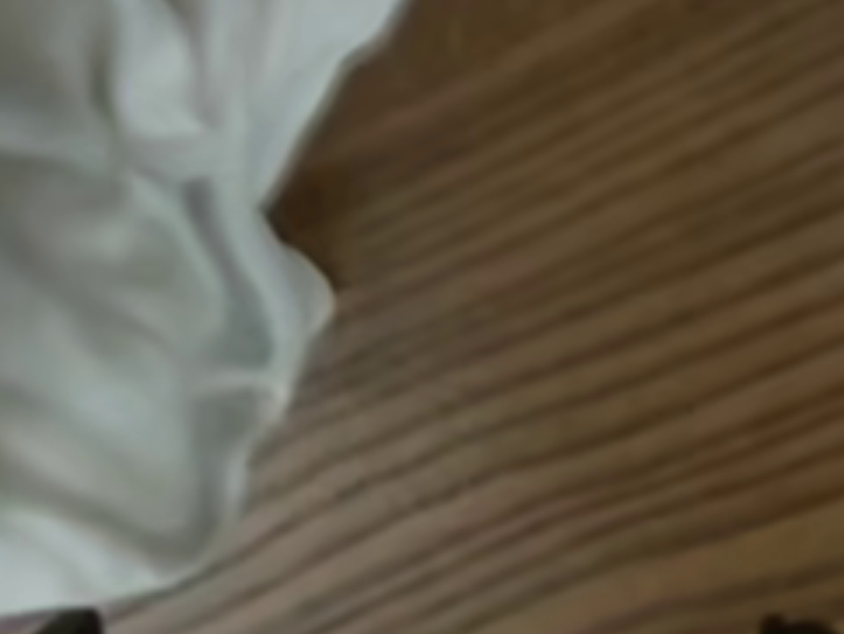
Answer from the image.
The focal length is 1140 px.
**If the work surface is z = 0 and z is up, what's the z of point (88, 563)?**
Approx. 0.6 in

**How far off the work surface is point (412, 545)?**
Approx. 0.0 in

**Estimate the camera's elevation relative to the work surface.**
Approx. 6.8 in

